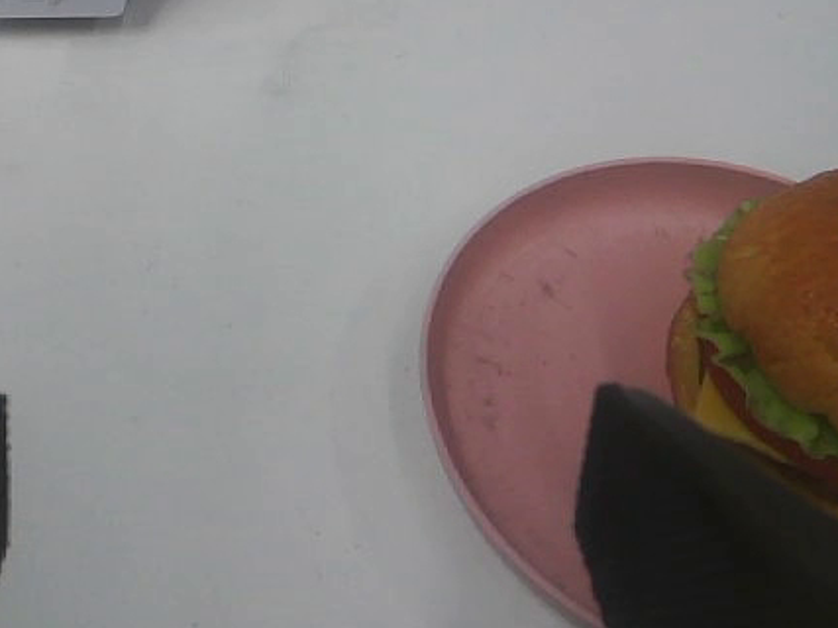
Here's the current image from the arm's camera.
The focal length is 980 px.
1. The pink plate at [530, 342] sits on which side of the fingers, left or right?
The pink plate at [530, 342] is positioned to the gripper's right.
2. What side-to-side motion aligns the claw with the burger at [817, 334] in meters?
To line the gripper up with the burger at [817, 334], it needs to move 0.145 meters to the right.
